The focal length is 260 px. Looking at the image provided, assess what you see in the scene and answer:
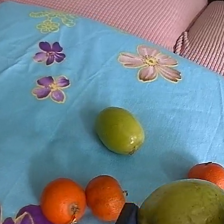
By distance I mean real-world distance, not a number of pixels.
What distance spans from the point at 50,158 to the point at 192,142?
14.6 centimetres

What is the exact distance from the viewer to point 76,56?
1.049 ft

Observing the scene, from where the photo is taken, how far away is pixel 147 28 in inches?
17.85

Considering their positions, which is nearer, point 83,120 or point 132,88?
point 83,120

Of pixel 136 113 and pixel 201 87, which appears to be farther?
pixel 201 87

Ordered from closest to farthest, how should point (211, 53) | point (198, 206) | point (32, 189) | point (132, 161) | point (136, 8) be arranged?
point (198, 206) → point (32, 189) → point (132, 161) → point (211, 53) → point (136, 8)

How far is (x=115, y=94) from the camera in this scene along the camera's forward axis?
288mm

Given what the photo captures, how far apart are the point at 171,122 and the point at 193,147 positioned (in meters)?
0.039

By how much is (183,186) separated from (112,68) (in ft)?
0.758

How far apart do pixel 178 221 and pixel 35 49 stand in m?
0.284

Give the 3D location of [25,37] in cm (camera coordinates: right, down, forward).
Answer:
(-12.2, -10.3, 32.9)

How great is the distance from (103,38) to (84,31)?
0.031 meters

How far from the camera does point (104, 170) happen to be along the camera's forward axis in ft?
0.734

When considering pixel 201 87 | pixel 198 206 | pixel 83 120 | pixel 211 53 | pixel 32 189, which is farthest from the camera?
pixel 211 53

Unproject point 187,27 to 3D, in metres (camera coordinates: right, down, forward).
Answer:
(0.170, -0.207, 0.572)

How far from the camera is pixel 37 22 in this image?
0.357 metres

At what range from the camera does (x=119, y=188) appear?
0.612ft

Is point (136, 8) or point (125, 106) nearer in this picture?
point (125, 106)

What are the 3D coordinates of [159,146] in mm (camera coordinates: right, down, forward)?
(47, 34, 252)

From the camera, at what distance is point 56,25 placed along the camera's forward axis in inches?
14.09

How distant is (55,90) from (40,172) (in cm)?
9.8

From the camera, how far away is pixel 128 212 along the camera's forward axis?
10.1 centimetres

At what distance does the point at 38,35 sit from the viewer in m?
0.336
